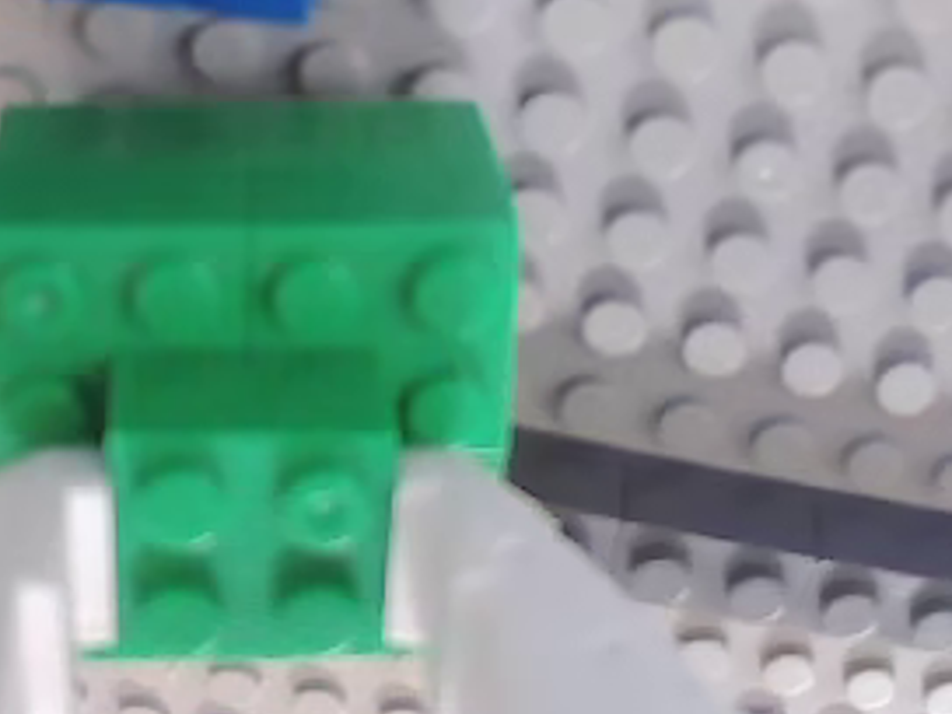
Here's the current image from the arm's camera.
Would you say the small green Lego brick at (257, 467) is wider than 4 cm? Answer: No.
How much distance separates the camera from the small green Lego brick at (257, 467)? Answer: About 0.111 m from the camera.
